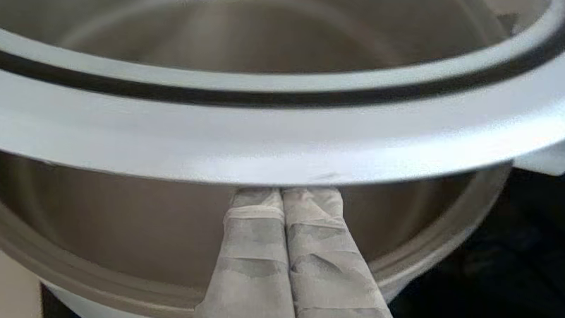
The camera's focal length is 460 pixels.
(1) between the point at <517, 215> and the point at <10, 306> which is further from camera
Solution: The point at <517, 215>.
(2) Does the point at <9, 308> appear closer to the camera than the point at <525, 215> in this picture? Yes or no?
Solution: Yes.
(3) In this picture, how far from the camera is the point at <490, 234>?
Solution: 15.0 inches.
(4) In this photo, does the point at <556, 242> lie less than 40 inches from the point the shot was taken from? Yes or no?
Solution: Yes.
